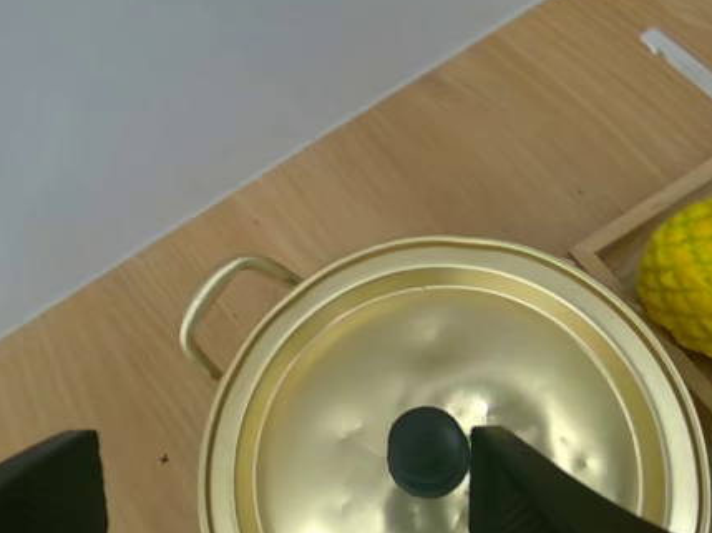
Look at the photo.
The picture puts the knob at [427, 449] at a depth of 0.19 m.
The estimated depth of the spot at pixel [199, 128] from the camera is 0.33 m.
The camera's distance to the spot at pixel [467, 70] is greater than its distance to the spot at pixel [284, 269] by 0.12 m.
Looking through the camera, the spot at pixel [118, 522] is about 0.30 m away.
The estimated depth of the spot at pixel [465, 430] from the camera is 0.22 m.
